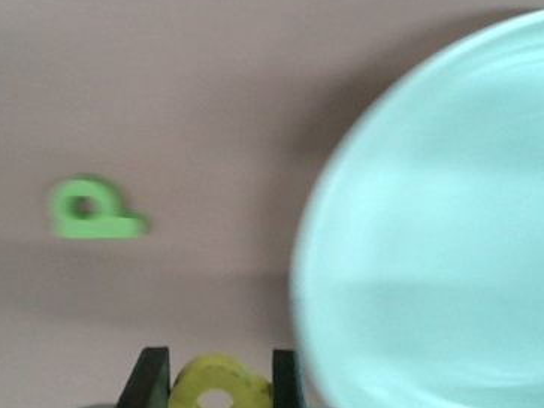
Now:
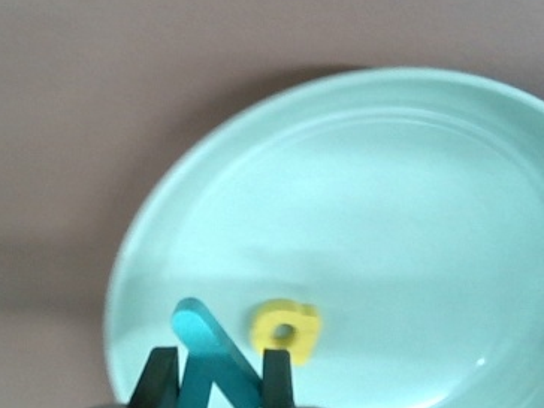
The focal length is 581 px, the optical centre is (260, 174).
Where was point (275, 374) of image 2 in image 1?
on the gripper
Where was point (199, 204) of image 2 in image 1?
[387, 146]
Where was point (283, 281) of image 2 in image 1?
[459, 227]
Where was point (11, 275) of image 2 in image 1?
[194, 219]
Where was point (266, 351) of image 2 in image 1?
on the gripper
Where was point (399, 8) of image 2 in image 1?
out of view
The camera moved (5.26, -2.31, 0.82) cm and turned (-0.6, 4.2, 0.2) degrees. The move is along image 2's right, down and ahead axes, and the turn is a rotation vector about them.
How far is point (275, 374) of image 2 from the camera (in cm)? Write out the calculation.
In image 1: it moves with the camera, so can't triangulate
Depth by eye ≈ 14.2 cm
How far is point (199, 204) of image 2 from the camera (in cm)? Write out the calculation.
In image 1: (387, 146)
Lens distortion: small
Without the rotation = (387, 146) rotated by (0.6, -4.2, -0.2) degrees = (343, 140)
Disparity in x = 343 - 199 = 144 px
Pixels from centre = 343 - 260 = 83 px
Depth = (focal length * move right - pixels from centre * move ahead) / disparity = (581 * 5.26 - 83 * 0.82) / 144 = (3056.06 - 68.06) / 144 = 2988 / 144 = 20.8 cm
